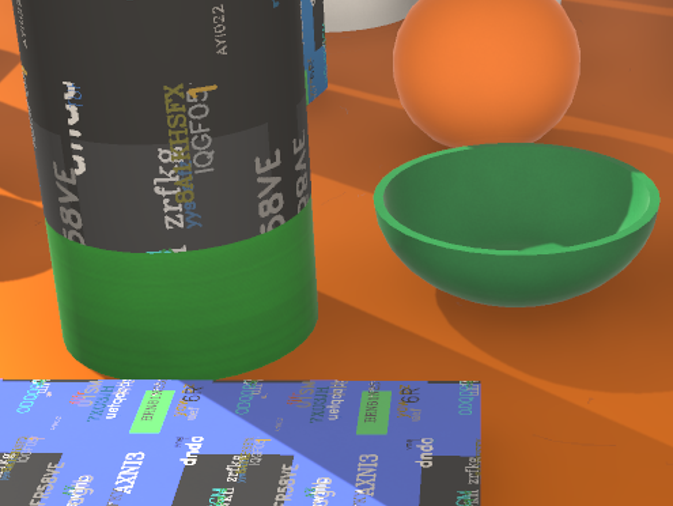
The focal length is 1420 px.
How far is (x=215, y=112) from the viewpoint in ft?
1.190

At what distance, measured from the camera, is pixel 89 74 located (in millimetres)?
358

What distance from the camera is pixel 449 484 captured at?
317mm

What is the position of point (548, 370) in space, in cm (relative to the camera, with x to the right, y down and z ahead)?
(5.9, 3.2, 39.0)

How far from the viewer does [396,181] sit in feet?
1.468

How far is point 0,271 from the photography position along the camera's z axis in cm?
46.4

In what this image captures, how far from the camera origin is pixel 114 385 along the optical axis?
0.364 meters

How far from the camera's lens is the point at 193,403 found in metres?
0.354

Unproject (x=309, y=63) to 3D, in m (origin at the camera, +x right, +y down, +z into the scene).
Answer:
(-0.011, -0.079, 0.591)

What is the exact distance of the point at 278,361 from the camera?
0.402m
